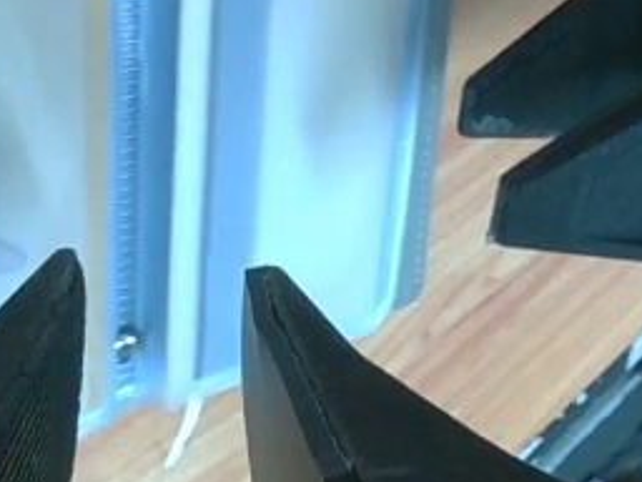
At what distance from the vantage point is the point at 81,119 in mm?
168

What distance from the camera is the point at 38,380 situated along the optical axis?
0.101 m

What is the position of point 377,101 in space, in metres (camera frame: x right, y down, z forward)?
(0.010, -0.028, 0.216)

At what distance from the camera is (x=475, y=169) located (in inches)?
10.62

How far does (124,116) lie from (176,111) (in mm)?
10

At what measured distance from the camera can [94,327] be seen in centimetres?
18.8

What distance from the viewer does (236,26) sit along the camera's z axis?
7.09 inches

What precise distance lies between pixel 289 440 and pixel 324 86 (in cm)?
11.8

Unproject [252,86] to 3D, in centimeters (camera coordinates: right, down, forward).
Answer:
(-1.2, -2.7, 18.7)

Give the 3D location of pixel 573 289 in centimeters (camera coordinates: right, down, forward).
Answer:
(7.1, 1.3, 32.8)

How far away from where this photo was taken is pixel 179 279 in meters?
0.195

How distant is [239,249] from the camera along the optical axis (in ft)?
0.660

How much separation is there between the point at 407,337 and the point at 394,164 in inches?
2.49

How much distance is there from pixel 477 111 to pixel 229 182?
0.184ft

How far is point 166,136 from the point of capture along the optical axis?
0.180 metres

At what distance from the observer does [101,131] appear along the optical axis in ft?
0.561
